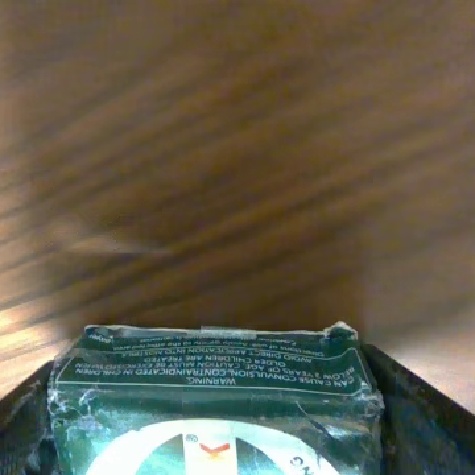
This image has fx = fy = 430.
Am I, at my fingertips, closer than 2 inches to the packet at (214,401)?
yes
